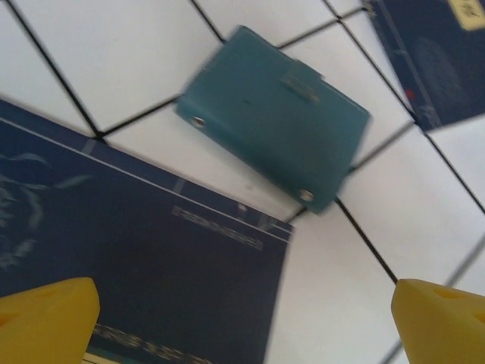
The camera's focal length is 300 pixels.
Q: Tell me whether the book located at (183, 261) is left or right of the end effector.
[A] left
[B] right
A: [A] left
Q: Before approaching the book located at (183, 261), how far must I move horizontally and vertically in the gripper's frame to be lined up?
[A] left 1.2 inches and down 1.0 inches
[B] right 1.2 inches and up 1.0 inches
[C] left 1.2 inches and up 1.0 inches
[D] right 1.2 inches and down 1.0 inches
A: [A] left 1.2 inches and down 1.0 inches
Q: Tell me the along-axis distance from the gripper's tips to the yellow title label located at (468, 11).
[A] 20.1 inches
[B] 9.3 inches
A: [B] 9.3 inches
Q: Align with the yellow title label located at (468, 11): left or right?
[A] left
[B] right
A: [B] right
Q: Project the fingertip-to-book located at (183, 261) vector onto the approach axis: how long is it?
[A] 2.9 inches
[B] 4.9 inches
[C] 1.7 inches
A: [C] 1.7 inches
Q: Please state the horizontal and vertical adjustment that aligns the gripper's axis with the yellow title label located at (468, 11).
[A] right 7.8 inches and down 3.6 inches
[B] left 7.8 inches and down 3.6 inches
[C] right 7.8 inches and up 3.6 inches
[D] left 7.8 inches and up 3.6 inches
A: [C] right 7.8 inches and up 3.6 inches
